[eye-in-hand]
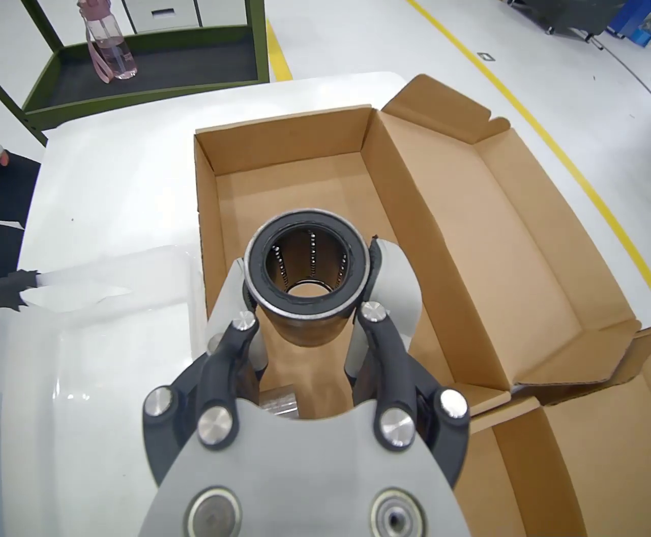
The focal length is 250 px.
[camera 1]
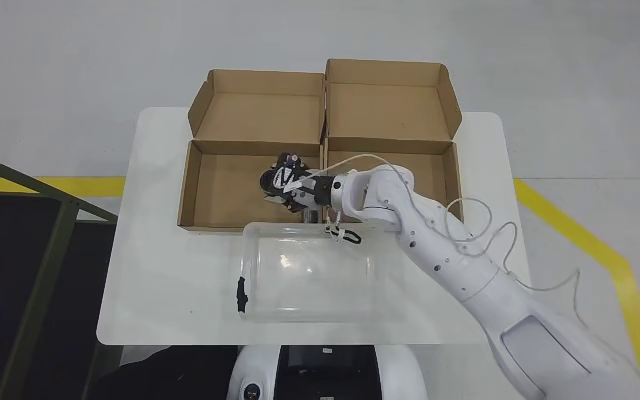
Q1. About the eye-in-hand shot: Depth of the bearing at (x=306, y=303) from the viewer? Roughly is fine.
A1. 10cm

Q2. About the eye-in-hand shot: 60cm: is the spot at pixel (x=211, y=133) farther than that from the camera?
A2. nope

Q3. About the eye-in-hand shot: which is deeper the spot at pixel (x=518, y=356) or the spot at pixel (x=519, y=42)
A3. the spot at pixel (x=519, y=42)

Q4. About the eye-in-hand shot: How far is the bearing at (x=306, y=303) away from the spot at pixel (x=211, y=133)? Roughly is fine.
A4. 25cm

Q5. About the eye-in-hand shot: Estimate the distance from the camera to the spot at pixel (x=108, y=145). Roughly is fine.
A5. 33cm

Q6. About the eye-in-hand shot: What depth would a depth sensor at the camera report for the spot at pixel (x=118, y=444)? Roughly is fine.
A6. 20cm

